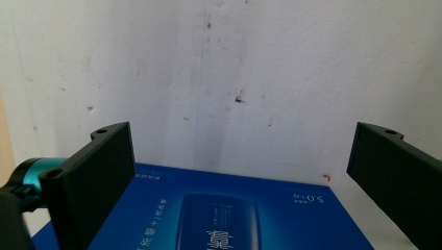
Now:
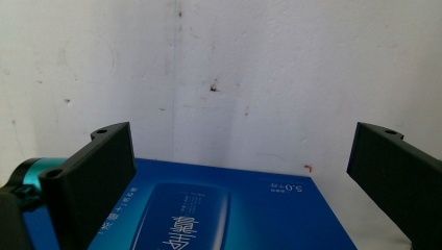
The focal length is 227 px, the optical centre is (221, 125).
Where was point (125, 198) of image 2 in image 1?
[157, 211]
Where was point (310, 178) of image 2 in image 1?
[328, 187]
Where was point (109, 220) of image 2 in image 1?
[147, 235]
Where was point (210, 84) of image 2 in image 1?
[235, 95]
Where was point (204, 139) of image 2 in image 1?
[227, 148]
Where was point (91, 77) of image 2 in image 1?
[115, 86]
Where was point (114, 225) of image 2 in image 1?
[153, 241]
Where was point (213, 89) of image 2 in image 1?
[238, 100]
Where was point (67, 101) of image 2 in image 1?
[89, 109]
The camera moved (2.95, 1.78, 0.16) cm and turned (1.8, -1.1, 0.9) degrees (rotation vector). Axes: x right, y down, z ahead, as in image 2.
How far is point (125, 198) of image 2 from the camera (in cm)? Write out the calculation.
In image 1: (157, 211)
Lens distortion: small
Without the rotation = (157, 211) rotated by (-1.8, 1.1, -0.9) degrees = (162, 220)
Parallax in x = 162 - 125 = 37 px
Pixels from centre = 162 - 221 = -59 px
Depth = (focal length * move right - pixels from centre * move ahead) / parallax = (227 * 2.95 - (-59) * 0.16) / 37 = (669.65 - (-9.44)) / 37 = 679.09 / 37 = 18.4 cm
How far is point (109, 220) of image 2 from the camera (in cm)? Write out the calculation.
In image 1: (147, 235)
Lens distortion: small
Without the rotation = (147, 235) rotated by (-1.8, 1.1, -0.9) degrees = (152, 244)
Parallax in x = 152 - 109 = 43 px
Pixels from centre = 152 - 221 = -69 px
Depth = (focal length * move right - pixels from centre * move ahead) / parallax = (227 * 2.95 - (-69) * 0.16) / 43 = (669.65 - (-11.04)) / 43 = 680.69 / 43 = 15.8 cm
